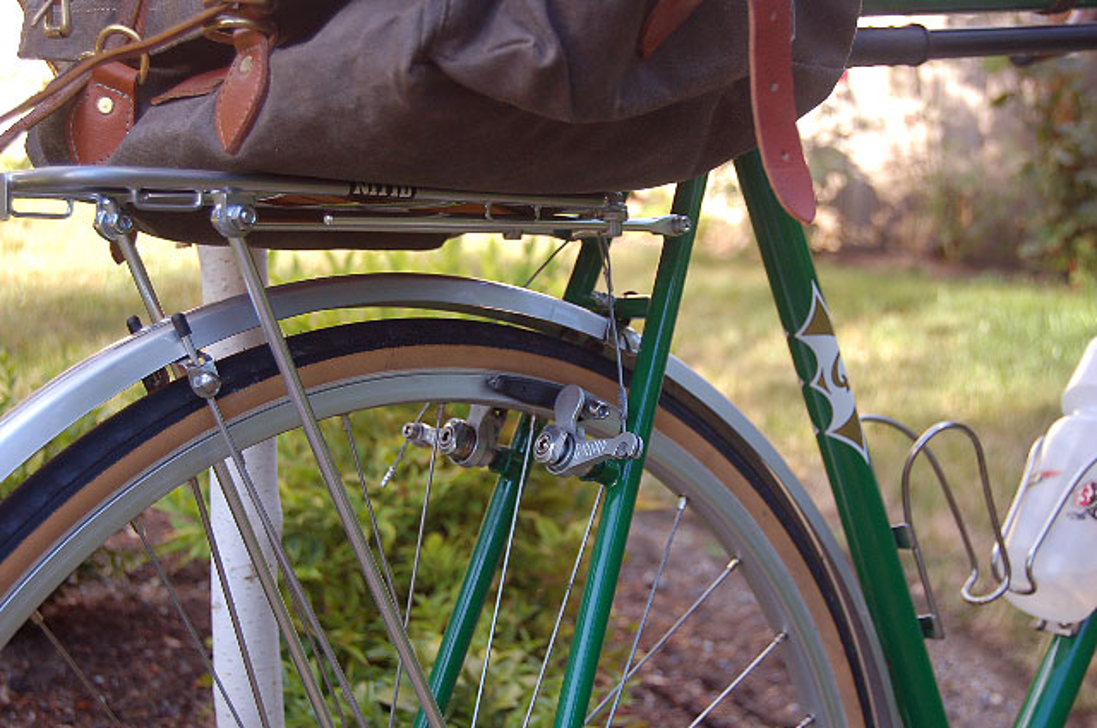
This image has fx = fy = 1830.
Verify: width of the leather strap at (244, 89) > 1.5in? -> no
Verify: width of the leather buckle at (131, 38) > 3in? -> no
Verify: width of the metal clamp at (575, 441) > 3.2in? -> no
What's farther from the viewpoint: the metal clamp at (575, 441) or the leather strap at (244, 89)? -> the metal clamp
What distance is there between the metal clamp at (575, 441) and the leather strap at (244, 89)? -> 26.4cm
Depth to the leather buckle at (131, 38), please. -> 88.8cm
